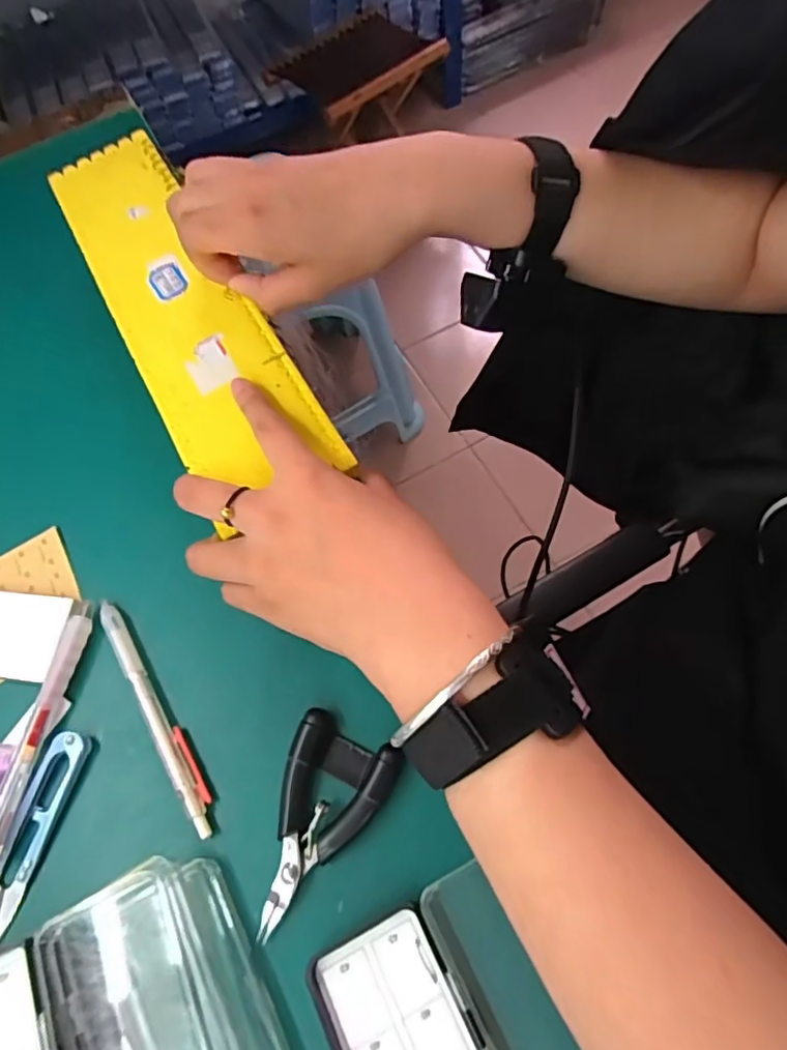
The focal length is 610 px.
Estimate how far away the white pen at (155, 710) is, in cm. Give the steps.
Edges: (104, 601), (208, 838)
Actual size across the view ≈ 13.7 cm
Size in the image = √((208 − 104)² + (838 − 601)²) = 259 px
Distance = focal length × actual size ÷ size in the image = 610 × 13.7 ÷ 259 = 32.3 cm
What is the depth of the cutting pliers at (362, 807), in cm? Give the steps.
Edges: (358, 744), (258, 943)
Actual size across the view ≈ 10.6 cm
Size in the image = √((358 − 258)² + (943 − 744)²) = 223 px
Distance = focal length × actual size ÷ size in the image = 610 × 10.6 ÷ 223 = 29.0 cm
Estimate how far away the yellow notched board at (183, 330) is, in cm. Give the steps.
Edges: (72, 165), (271, 480)
Actual size across the view ≈ 23.7 cm
Size in the image = √((271 − 72)² + (480 − 165)²) = 373 px
Distance = focal length × actual size ÷ size in the image = 610 × 23.7 ÷ 373 = 38.8 cm
